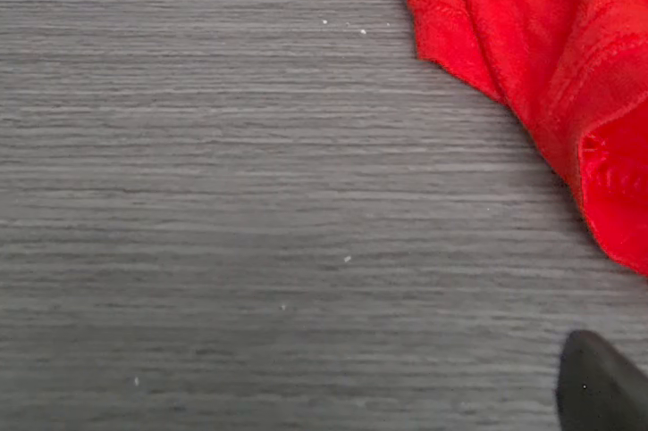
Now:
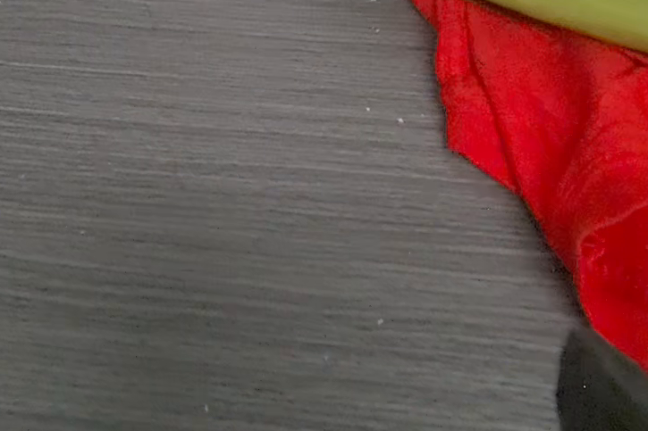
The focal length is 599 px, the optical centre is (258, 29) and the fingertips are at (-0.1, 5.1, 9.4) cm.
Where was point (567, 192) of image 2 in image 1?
[560, 88]
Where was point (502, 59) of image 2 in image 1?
out of view
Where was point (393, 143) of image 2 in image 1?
[355, 57]
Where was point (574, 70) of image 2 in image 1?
out of view
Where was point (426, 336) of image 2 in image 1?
[403, 271]
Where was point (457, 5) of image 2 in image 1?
out of view
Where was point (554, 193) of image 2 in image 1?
[545, 92]
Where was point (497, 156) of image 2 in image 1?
[476, 60]
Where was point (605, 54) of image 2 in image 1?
out of view
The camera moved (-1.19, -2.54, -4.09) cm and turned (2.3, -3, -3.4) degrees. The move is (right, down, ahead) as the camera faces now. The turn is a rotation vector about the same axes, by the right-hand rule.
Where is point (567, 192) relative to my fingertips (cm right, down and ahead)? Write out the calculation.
Same point in image 1: (560, 88)
Lens distortion: small, but non-square pixels can throw off triangulation
Estimated depth: about 21.7 cm
Right of the camera: about 11.1 cm
Down from the camera: about 5.5 cm
From the fingertips = (right, down, depth) - fingertips = (11.1, 5.5, 21.7) - (-0.1, 5.1, 9.4) = (11.2, 0.4, 12.3) cm
Is that point where the fingertips would close? no
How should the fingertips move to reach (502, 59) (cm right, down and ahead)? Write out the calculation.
Same point in image 1: out of view, so can't triangulate
Estimated depth: about 26.4 cm
Right of the camera = (x - centre x) * depth / focal length = (502 - 258) * 26.4 / 599 = 10.8 cm
Down from the camera = (y - centre y) * depth / focal length = (59 - 29) * 26.4 / 599 = 1.3 cm
From the fingertips = (right, down, depth) - fingertips = (10.8, 1.3, 26.4) - (-0.1, 5.1, 9.4) = (10.9, -3.8, 17.0) cm
Is that point where the fingertips would close? no
